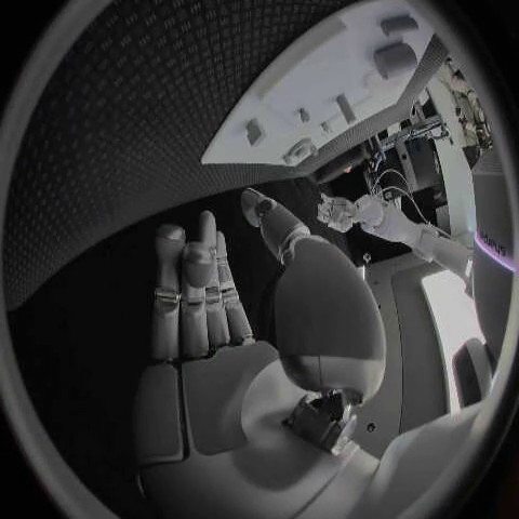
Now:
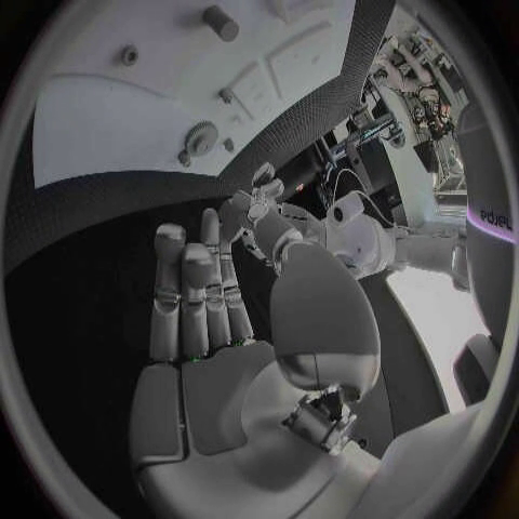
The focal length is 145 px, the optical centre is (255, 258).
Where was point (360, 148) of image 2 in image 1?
[409, 143]
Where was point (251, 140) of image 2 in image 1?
[325, 142]
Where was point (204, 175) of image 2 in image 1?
[288, 163]
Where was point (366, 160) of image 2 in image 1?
[413, 157]
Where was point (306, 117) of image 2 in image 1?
[366, 126]
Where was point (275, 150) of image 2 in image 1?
[337, 146]
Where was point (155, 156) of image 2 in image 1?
[273, 153]
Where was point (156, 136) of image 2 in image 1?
[280, 143]
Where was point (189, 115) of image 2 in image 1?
[302, 133]
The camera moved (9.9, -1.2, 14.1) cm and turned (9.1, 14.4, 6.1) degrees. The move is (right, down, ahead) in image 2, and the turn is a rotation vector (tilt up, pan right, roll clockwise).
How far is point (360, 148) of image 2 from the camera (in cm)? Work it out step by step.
In image 1: (409, 143)
Lens distortion: too large to triangulate
Estimated depth ≈ 79.7 cm
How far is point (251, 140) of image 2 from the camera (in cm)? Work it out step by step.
In image 1: (325, 142)
Lens distortion: too large to triangulate
Estimated depth ≈ 31.0 cm
